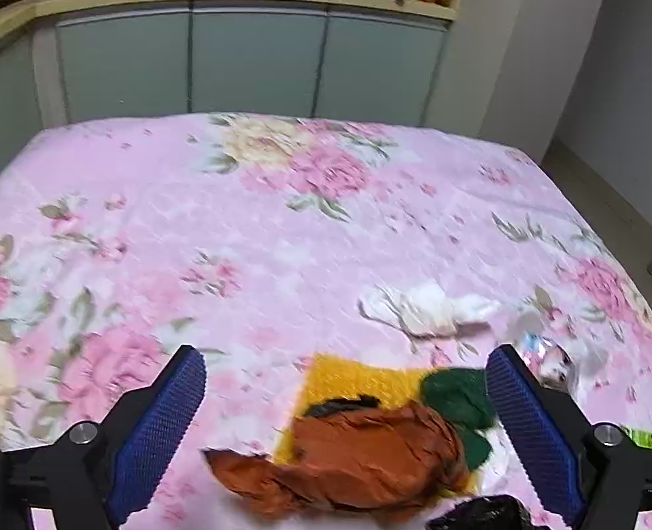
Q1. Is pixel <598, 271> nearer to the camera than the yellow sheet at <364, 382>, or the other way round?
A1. yellow sheet at <364, 382>

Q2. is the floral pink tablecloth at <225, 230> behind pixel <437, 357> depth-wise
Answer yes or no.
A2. Yes

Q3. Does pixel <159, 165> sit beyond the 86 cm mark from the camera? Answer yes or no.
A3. No

